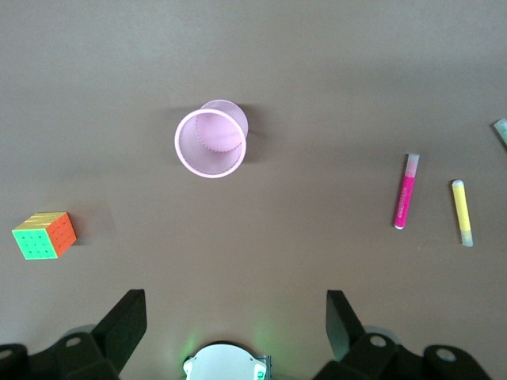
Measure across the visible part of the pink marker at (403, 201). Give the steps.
True size ≈ 13.1 cm
Edge pixels: (398, 229), (414, 154)
Size in pixels = √((414 - 398)² + (229 - 154)²) = 77 px
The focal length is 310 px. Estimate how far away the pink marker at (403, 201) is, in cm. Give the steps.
Depth = focal length · true size / size in pixels = 310 · 13.1 / 77 = 52.7 cm
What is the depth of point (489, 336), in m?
0.632
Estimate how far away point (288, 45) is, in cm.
42.2
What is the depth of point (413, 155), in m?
0.475
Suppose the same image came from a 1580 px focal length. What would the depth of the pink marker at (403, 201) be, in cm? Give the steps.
Depth = focal length · true size / size in pixels = 1580 · 13.1 / 77 = 268.8 cm
